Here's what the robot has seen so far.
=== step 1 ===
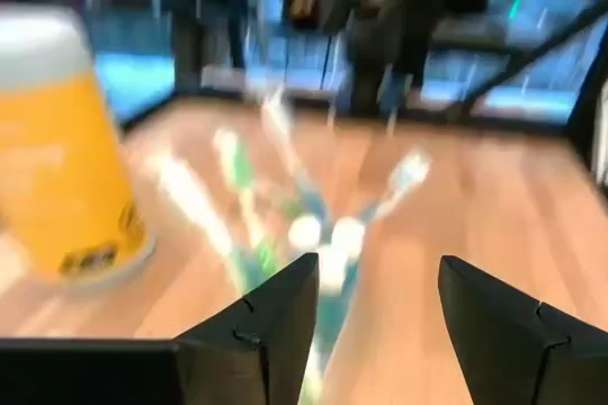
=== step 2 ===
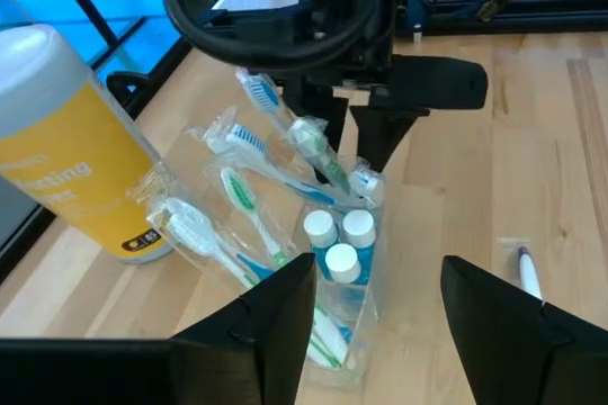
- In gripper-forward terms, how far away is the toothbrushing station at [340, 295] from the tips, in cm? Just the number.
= 12
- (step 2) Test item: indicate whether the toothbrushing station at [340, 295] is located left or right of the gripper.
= left
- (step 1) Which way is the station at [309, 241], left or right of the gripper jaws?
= left
